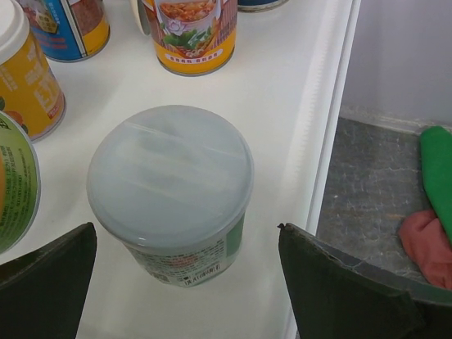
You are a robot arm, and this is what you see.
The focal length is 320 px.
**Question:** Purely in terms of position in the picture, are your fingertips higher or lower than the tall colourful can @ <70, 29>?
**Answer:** In the picture, the fingertips appear lower than the tall colourful can @ <70, 29>.

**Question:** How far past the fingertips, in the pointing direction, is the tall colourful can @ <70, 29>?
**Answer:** The tall colourful can @ <70, 29> is 159 millimetres ahead.

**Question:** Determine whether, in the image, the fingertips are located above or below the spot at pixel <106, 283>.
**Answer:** The fingertips appear above the spot at pixel <106, 283> in the image.

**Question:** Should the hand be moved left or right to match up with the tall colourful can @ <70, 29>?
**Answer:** Pretty sure it's left.

